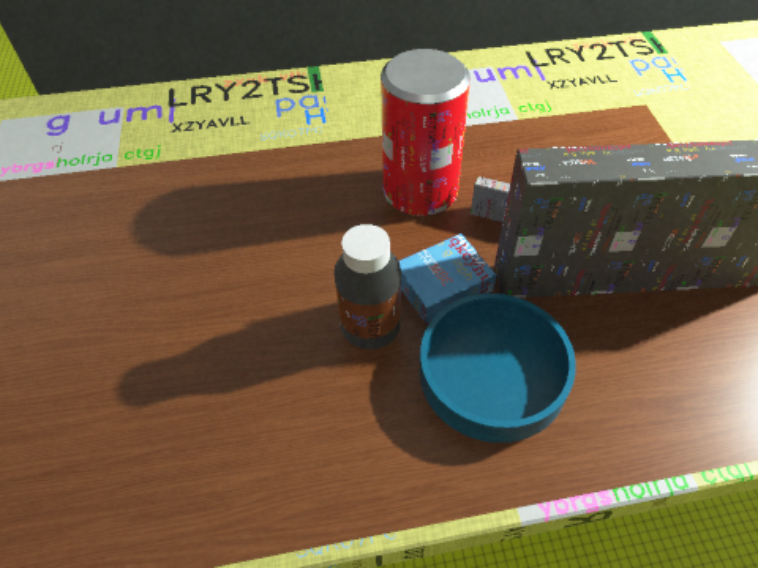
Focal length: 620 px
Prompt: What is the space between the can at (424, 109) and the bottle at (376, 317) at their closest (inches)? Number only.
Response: 3.6

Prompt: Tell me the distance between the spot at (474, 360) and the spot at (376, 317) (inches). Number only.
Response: 3.1

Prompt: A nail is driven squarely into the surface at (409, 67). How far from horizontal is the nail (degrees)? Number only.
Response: 90

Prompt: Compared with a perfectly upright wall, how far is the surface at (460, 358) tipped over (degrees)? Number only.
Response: 90

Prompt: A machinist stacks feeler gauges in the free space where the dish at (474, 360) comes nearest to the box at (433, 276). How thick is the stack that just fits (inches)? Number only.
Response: 0.3

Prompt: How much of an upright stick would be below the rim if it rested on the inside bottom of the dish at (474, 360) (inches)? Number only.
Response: 0.8

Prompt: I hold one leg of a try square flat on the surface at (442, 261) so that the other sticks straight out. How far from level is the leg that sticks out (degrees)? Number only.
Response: 90

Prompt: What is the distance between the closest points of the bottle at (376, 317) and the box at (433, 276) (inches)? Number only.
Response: 0.5

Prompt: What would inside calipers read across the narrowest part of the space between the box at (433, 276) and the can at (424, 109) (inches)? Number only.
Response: 1.6

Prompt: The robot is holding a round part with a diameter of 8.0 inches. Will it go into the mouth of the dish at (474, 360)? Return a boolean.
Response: False

